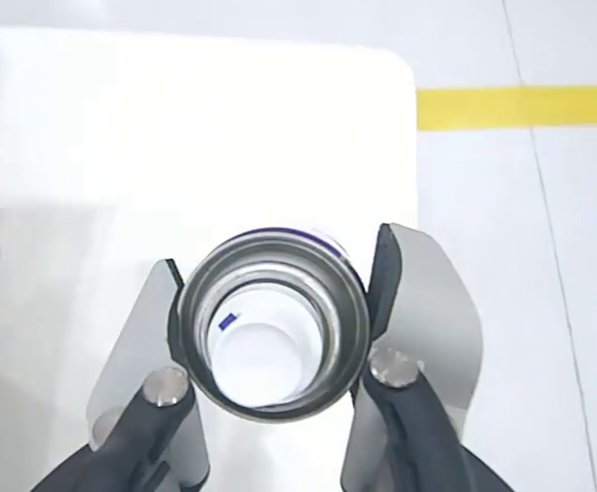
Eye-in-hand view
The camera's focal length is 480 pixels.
I want to know how far the point at 261,146 is from the camera. Roughly is fine. Reply in plain English.
Answer: The z-distance from the camera to the point at 261,146 is 358 millimetres.
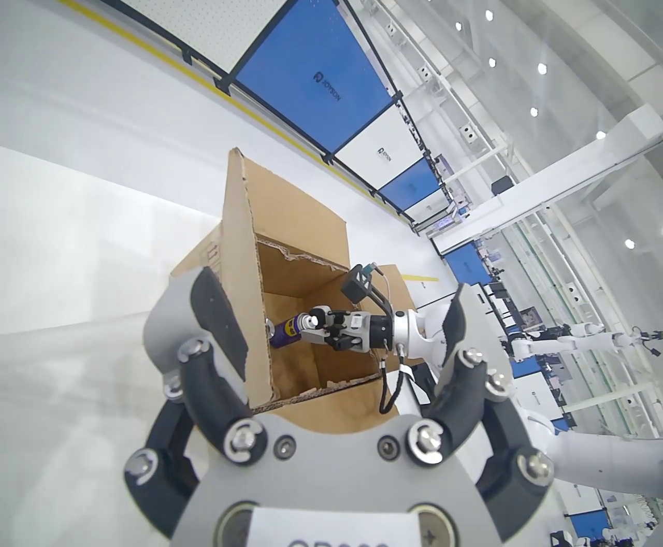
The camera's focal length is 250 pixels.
I want to know how far the can at 287,329 is from the camera. Roughly is fine. Reply in plain English.
Answer: The z-distance from the camera to the can at 287,329 is 464 millimetres.
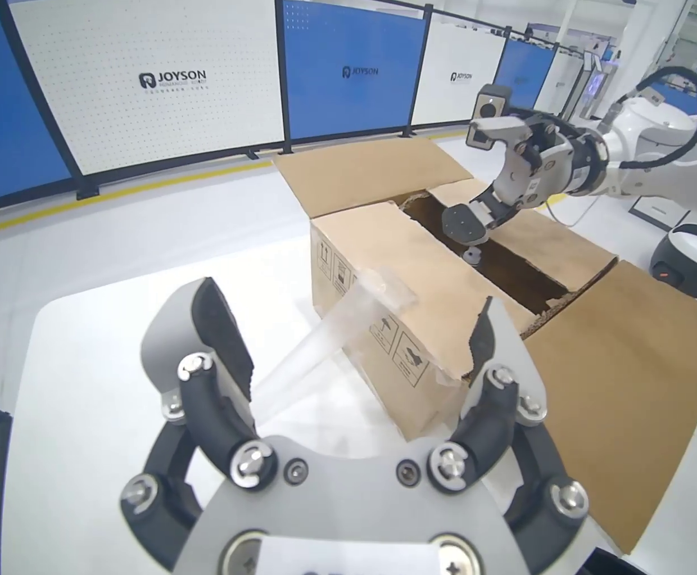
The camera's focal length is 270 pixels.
I want to know how far the point at 561,150 is from the camera. Roughly is fine. Reply in plain English.
Answer: The z-distance from the camera to the point at 561,150 is 230 millimetres.
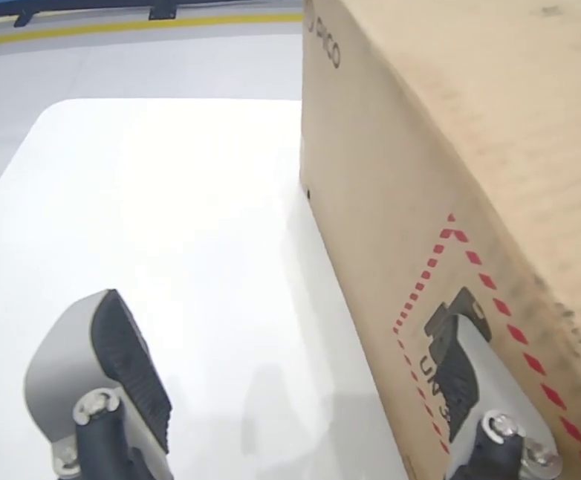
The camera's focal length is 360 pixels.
I want to know how far the point at 159,42 is from the camera. Roughly is fine. Reply in plain English.
Answer: The z-distance from the camera to the point at 159,42 is 1839 millimetres.
